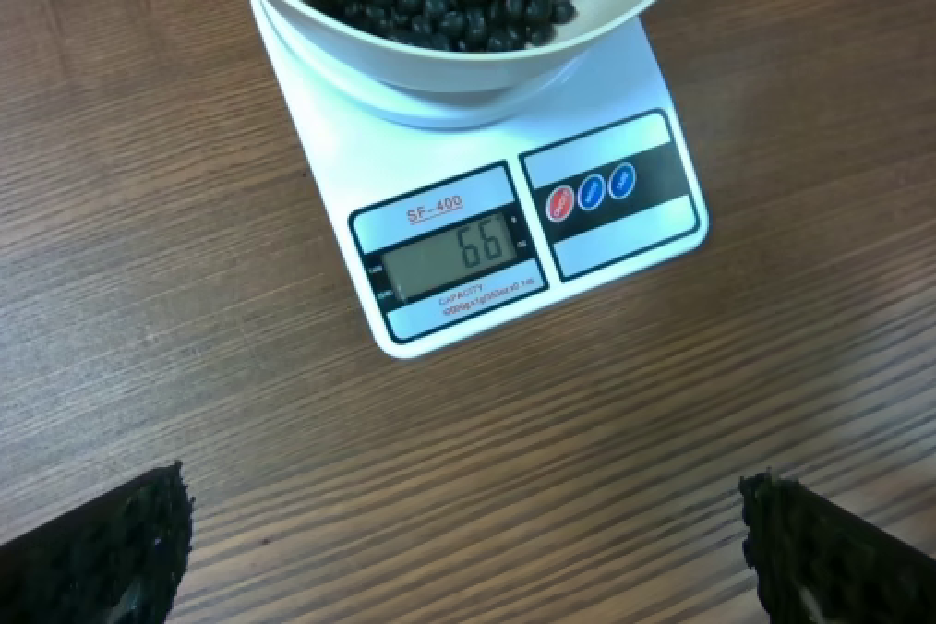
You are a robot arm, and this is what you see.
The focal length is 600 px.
what's the forward distance to the white bowl at column 493, row 76 from the fingertips along the gripper's pointing direction
In cm, please. Answer: 11.7 cm
The white bowl at column 493, row 76: lateral and vertical shift needed to align the TCP? In cm, please. Answer: 0.4 cm to the right and 5.2 cm up
Teleop check — nudging the hand 6.8 cm forward, would it still be short of the display at column 469, row 248? Answer: yes
